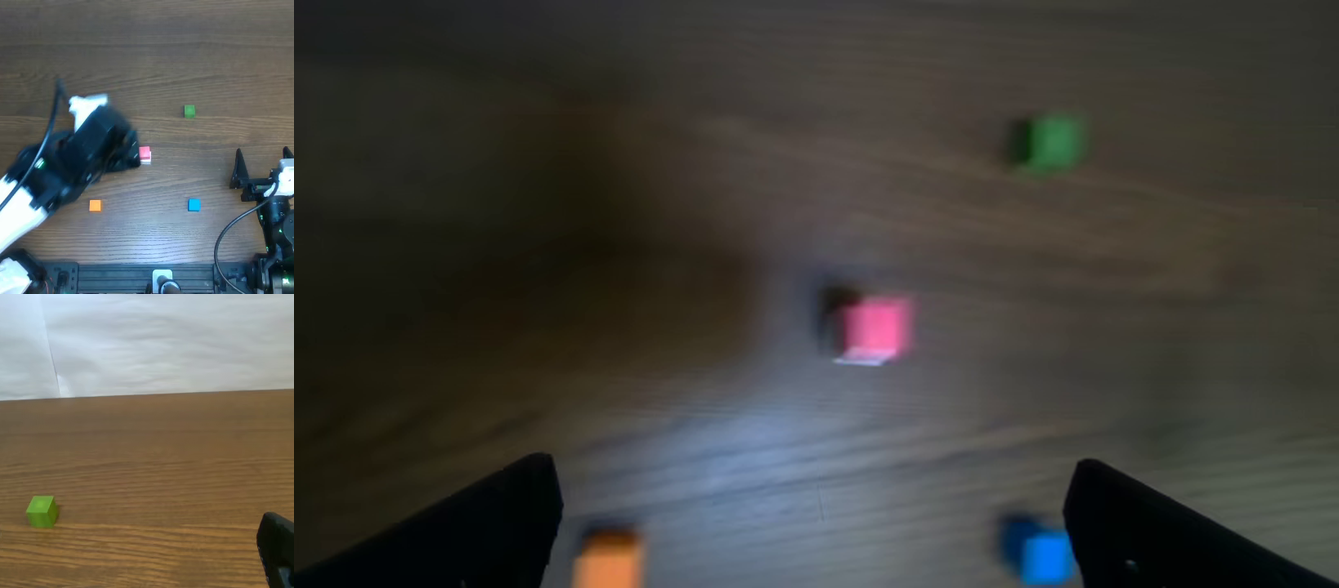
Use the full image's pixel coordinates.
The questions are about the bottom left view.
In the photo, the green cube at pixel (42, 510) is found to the left of the gripper.
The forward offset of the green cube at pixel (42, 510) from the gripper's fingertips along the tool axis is 14 cm.
